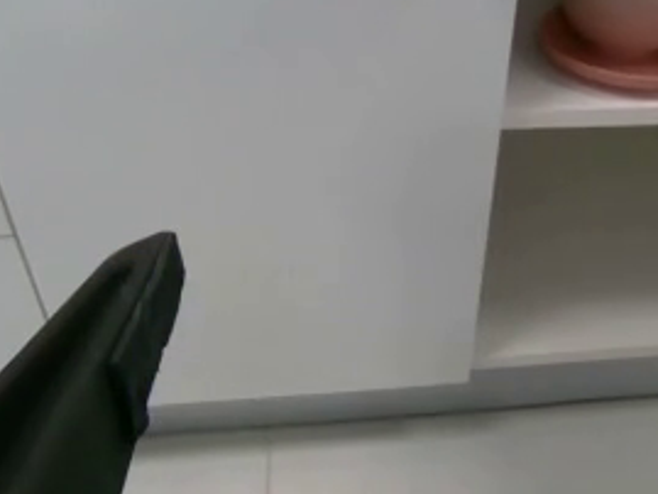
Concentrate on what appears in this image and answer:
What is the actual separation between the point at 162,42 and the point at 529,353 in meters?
0.471

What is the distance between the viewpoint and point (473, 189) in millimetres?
645

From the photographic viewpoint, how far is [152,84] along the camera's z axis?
1.963 feet

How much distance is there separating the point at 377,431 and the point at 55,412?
803 mm

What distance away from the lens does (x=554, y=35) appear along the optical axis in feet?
2.322

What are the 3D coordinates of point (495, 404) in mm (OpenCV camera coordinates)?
(191, 181, 892)

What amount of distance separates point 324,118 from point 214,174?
98 millimetres

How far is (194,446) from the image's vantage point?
0.867m

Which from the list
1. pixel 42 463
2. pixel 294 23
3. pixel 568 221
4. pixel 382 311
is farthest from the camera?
pixel 568 221

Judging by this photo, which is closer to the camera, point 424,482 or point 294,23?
point 294,23

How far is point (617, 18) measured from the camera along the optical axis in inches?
26.13

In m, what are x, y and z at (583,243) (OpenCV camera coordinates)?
(0.303, -0.004, 0.926)

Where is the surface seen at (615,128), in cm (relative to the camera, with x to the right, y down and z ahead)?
(39.1, -16.1, 106.8)

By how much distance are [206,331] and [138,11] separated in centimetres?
28.5

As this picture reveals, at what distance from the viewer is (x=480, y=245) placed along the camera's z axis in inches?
26.79

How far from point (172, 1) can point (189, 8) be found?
0.011 metres

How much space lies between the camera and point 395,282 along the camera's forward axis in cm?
70.2

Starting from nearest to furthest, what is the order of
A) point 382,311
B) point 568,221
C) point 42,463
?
point 42,463 → point 382,311 → point 568,221

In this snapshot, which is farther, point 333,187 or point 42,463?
point 333,187

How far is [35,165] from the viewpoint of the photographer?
25.10 inches

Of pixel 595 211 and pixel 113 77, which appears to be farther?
pixel 595 211

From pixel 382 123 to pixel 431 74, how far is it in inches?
2.06

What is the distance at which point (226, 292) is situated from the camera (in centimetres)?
70.6
